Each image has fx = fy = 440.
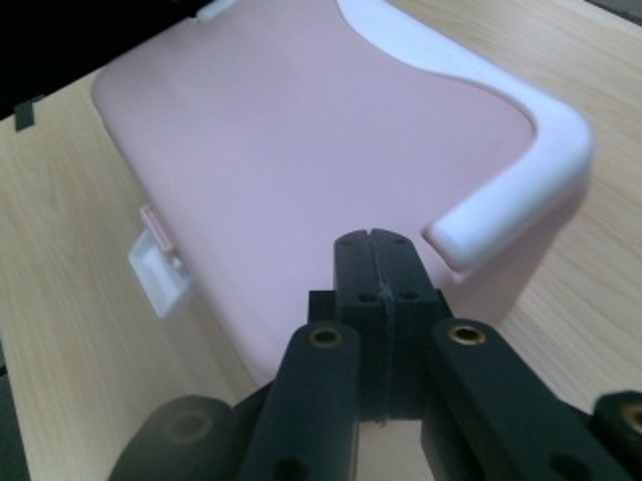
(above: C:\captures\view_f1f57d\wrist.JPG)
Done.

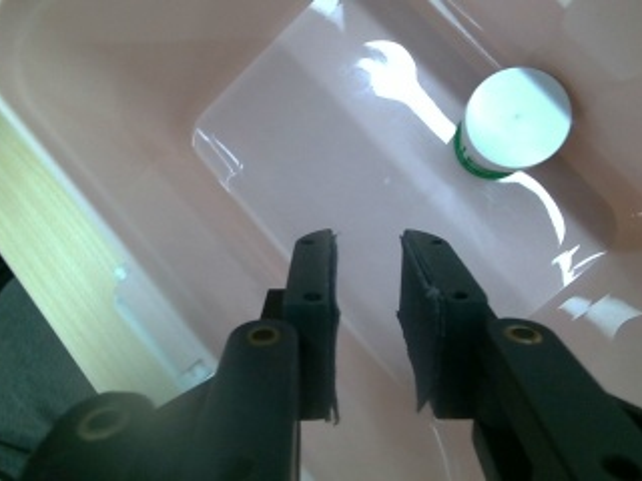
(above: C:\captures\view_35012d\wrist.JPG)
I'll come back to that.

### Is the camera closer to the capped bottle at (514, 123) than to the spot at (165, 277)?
no

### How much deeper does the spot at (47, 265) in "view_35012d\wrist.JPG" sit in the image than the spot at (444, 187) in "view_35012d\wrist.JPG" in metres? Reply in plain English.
Around 0.050 meters, I think.

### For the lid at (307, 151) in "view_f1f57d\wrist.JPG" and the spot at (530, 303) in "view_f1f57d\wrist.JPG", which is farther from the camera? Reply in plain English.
Farther: the spot at (530, 303) in "view_f1f57d\wrist.JPG"

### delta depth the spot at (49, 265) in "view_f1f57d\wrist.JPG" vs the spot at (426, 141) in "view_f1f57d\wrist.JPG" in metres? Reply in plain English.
Around 0.202 meters deeper.

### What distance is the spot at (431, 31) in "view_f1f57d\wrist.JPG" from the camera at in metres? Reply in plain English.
About 0.197 meters from the camera.

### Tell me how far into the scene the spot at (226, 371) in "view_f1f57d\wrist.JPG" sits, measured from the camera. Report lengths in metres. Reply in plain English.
The depth is 0.295 meters.

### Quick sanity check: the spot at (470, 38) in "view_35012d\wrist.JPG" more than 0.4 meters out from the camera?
no

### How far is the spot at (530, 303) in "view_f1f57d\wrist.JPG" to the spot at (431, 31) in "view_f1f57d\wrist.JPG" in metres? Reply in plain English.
approx 0.182 meters

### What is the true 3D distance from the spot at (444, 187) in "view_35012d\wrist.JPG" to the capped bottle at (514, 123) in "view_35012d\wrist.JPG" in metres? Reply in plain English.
Around 0.063 meters.

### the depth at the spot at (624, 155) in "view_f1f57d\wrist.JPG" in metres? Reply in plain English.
0.321 meters or so.

